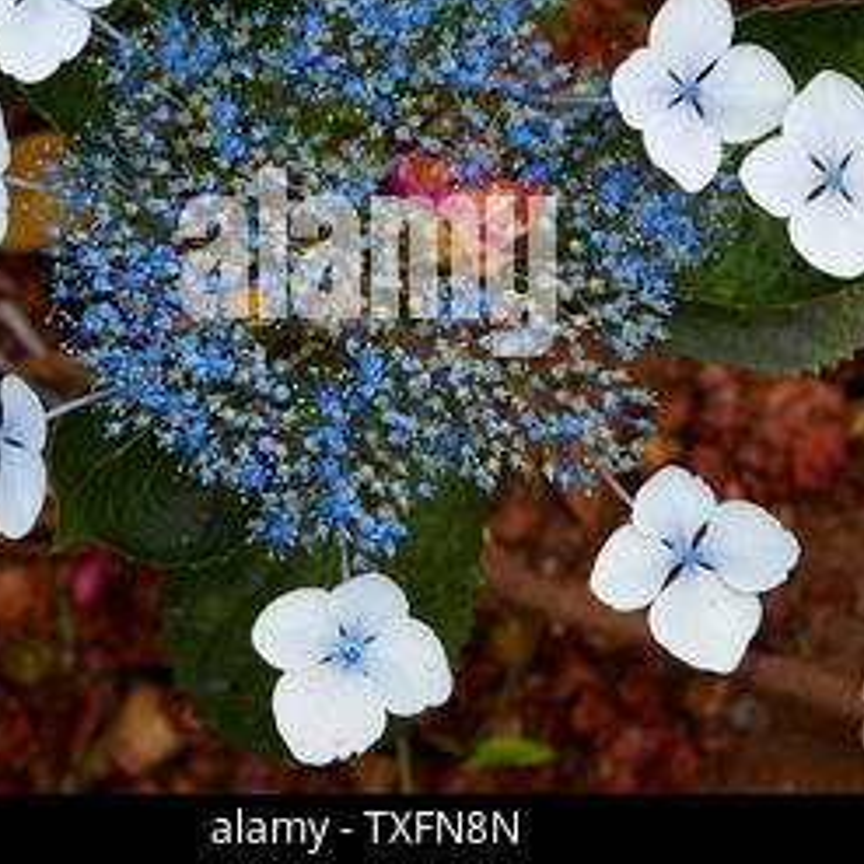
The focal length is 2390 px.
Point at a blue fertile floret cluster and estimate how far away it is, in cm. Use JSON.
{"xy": [348, 141], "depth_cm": 32.9}
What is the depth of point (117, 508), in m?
0.335
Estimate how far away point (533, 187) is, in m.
0.319
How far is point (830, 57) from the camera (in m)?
0.339
